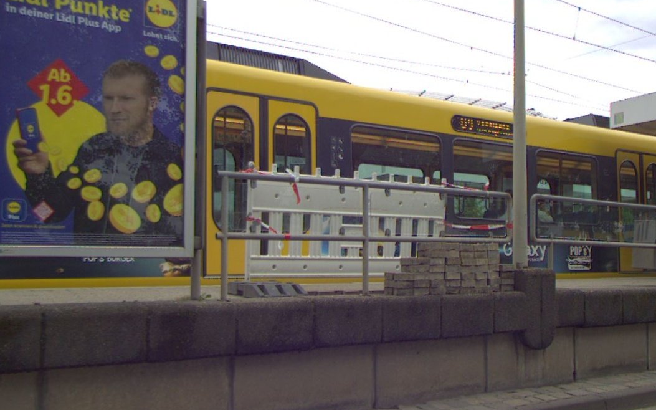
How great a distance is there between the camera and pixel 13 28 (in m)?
3.87

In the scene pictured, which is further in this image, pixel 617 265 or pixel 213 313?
pixel 617 265

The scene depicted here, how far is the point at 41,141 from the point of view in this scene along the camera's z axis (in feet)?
12.8

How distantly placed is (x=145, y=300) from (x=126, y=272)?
8.63ft

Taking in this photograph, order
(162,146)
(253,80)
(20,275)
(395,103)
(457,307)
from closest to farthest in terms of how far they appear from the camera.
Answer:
(162,146) → (457,307) → (20,275) → (253,80) → (395,103)

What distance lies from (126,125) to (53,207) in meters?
0.70

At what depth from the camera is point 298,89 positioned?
297 inches

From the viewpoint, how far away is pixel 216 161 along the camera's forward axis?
4467 millimetres

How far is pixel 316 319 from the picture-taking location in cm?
451

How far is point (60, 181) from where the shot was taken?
3.90 metres

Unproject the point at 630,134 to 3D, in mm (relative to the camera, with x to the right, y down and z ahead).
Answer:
(5356, -1196, 10782)

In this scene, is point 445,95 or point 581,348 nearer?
point 581,348

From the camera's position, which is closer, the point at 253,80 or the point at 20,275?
the point at 20,275

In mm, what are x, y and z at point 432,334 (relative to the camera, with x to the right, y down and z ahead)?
(883, 1061, 5153)

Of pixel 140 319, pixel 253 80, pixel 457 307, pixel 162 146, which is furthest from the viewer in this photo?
pixel 253 80

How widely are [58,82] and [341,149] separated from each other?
4.26m

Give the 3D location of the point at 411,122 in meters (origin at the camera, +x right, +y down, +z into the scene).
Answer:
(1.14, -1.07, 8.39)

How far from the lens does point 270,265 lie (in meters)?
5.47

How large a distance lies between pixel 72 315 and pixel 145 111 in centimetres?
137

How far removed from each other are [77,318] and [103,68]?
1560 millimetres

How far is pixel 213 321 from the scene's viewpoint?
4.10 metres

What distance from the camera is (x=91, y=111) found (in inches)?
159

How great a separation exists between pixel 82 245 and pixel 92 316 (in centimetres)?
46
